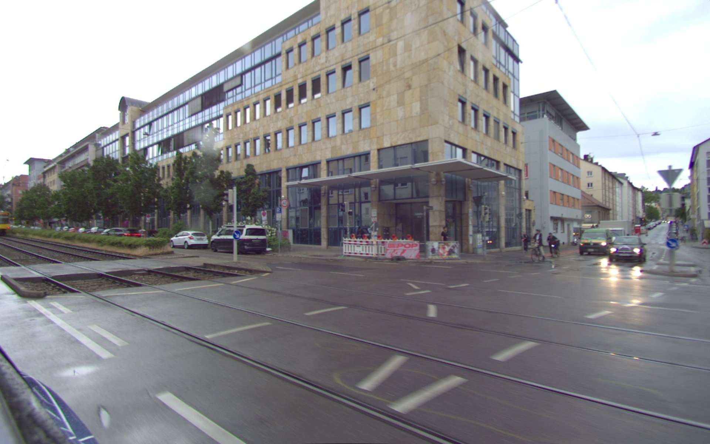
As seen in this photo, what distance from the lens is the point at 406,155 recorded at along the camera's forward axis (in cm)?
2365

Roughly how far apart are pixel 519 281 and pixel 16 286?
1254cm

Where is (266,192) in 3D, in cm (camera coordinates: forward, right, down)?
(2915, -656, -216)

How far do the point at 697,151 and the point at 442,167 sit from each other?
229 ft

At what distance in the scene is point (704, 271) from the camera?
1462cm

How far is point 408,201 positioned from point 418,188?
4980 mm

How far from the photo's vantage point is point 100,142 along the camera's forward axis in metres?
68.1

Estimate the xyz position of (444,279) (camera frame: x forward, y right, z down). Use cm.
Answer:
(1045, 269, 160)

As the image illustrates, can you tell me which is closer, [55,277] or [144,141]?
[55,277]

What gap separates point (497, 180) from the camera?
29.7 meters

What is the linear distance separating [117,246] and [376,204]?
17358 millimetres

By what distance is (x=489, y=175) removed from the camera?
25.0 meters

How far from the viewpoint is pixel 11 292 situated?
25.8ft

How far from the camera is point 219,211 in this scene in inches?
1324

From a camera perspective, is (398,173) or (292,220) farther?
(292,220)

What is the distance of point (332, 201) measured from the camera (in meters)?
28.0

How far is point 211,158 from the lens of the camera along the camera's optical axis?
33489 millimetres

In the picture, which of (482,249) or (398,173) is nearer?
(398,173)

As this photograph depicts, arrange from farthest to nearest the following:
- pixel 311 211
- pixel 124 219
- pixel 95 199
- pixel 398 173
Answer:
pixel 124 219 → pixel 95 199 → pixel 311 211 → pixel 398 173

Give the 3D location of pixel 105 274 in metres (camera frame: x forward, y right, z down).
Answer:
(12.23, -8.07, 1.72)

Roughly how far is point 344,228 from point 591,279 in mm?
17796

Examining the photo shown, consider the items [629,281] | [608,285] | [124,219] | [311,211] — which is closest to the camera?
[608,285]

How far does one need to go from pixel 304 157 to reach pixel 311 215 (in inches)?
183
